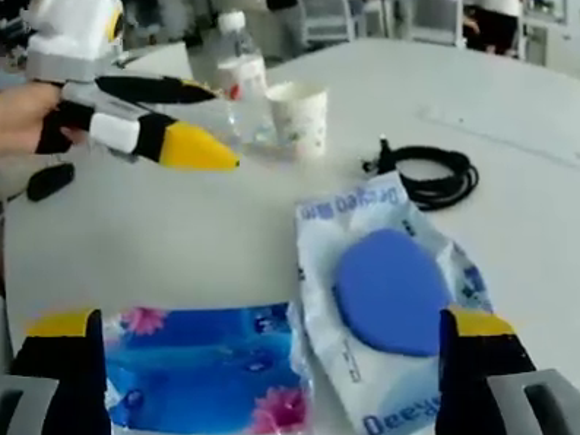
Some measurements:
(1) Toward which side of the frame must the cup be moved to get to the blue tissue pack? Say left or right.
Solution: Left
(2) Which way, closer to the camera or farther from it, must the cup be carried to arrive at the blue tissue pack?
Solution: Closer
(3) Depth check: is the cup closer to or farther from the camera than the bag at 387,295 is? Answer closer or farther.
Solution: Farther
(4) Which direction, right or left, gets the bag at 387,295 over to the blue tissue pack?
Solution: Left
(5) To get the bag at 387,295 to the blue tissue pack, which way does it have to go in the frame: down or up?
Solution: Down
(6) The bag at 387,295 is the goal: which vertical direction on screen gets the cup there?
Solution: Down
